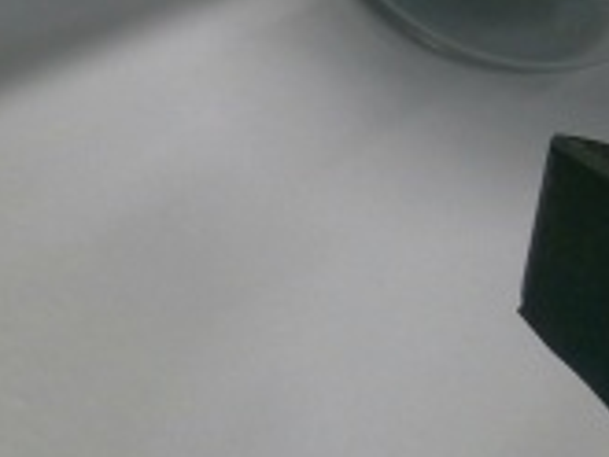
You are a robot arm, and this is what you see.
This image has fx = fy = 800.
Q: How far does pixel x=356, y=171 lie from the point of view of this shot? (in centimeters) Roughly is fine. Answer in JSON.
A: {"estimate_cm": 25}
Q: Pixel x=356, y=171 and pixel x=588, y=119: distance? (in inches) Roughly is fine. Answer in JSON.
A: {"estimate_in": 3}
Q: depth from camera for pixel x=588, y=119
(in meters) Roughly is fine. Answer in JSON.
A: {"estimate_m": 0.29}
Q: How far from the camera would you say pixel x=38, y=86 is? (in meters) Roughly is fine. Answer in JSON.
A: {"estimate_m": 0.24}
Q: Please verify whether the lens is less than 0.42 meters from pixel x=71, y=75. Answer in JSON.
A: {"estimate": true}
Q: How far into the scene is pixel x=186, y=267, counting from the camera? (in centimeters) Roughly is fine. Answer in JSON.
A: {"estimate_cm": 22}
